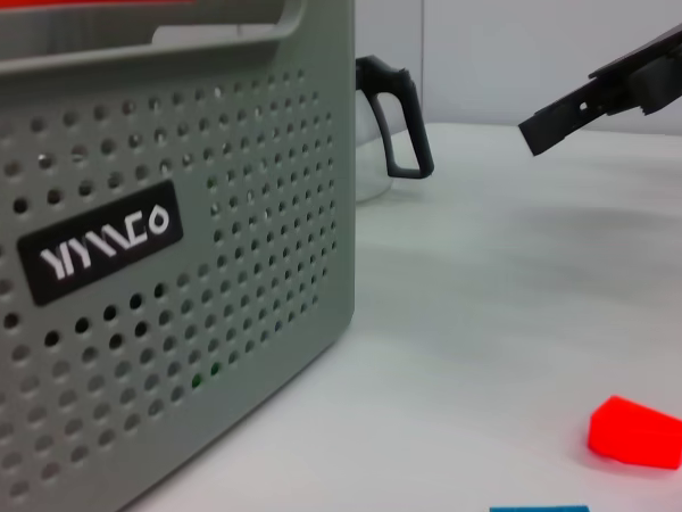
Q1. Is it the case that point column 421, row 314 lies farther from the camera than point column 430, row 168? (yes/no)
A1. no

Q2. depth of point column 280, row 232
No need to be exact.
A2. approx. 29 cm

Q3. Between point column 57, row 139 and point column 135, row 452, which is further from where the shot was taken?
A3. point column 135, row 452

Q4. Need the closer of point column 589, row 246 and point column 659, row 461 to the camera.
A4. point column 659, row 461

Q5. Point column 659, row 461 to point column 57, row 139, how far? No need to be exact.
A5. approx. 24 cm

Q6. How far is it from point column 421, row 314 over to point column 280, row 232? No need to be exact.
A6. approx. 14 cm

